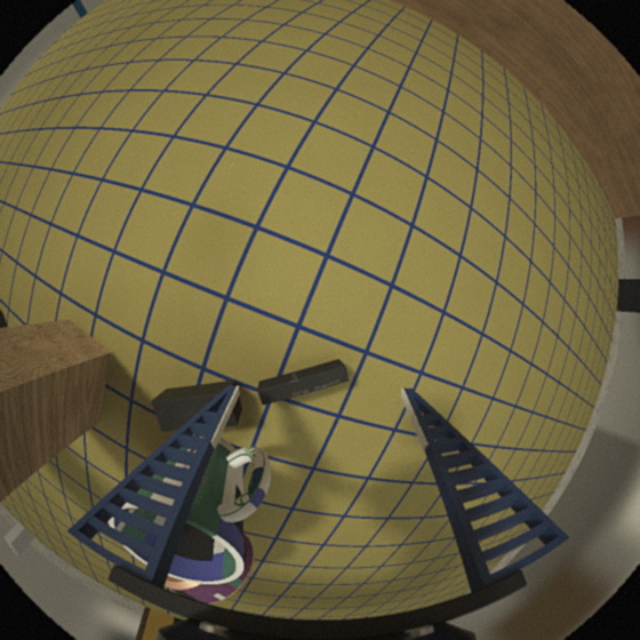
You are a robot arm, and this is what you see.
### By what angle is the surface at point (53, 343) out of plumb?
Approx. 0°

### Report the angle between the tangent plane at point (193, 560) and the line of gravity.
Approx. 4°

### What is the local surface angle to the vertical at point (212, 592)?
Approx. 66°

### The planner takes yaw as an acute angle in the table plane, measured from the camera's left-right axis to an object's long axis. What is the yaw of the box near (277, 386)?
Approx. 14°

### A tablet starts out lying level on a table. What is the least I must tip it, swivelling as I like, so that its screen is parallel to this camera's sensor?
Approx. 10°

